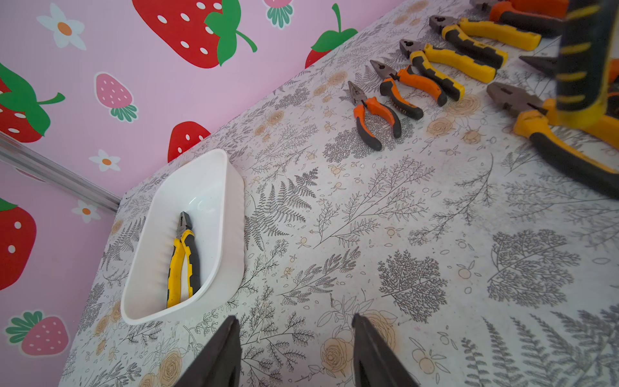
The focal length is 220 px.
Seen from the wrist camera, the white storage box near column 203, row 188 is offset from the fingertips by 18.9 cm to the left.
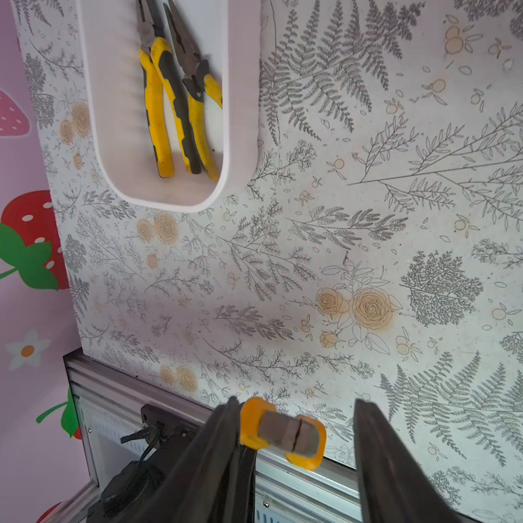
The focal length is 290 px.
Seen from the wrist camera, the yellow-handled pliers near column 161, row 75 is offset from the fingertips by 13.4 cm to the left.
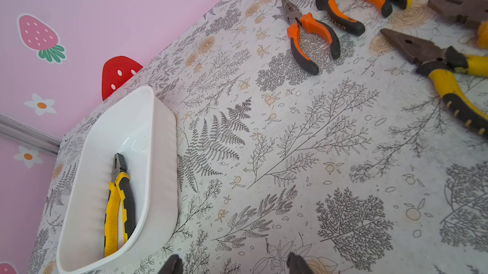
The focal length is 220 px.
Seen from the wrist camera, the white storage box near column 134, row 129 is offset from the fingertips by 19.6 cm to the left.
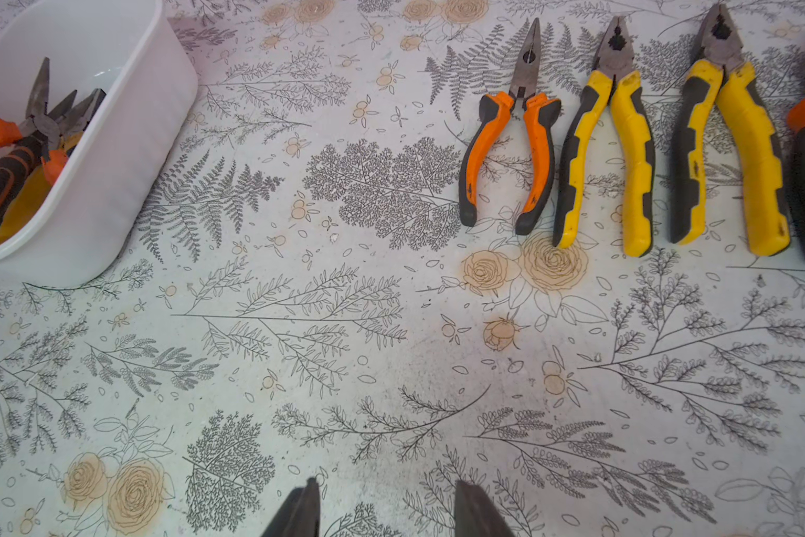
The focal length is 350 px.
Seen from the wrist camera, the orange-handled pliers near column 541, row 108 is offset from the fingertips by 10.4 cm to the right.
